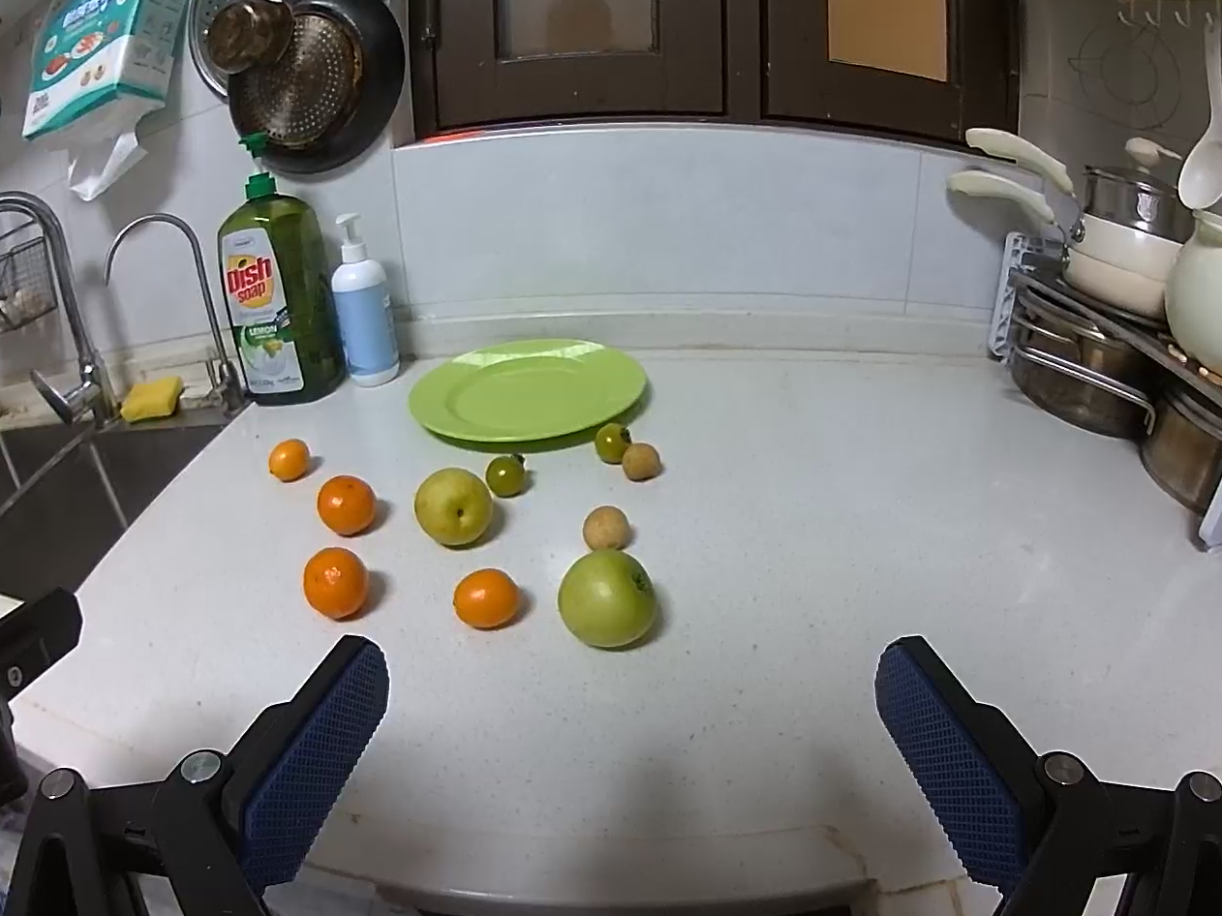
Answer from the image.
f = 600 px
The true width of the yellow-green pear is 5.3 centimetres.
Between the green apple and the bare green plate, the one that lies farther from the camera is the bare green plate.
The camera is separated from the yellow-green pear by 35.6 centimetres.
